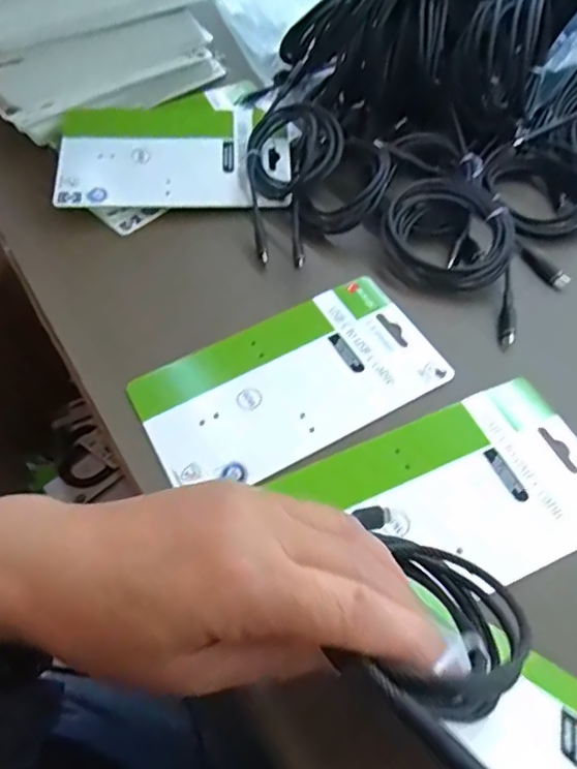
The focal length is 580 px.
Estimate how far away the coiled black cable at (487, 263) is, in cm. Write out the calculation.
Edges: (383, 214), (515, 334)
Physical size ≈ 12.0 cm
Apparent size = √((515 − 383)² + (334 − 214)²) = 178 px
Distance = focal length × physical size / apparent size = 580 × 12.0 / 178 = 39.1 cm
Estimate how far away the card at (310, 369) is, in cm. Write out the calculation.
Edges: (154, 453), (419, 329)
Physical size ≈ 18.0 cm
Apparent size = √((419 − 154)² + (453 − 329)²) = 293 px
Distance = focal length × physical size / apparent size = 580 × 18.0 / 293 = 35.6 cm
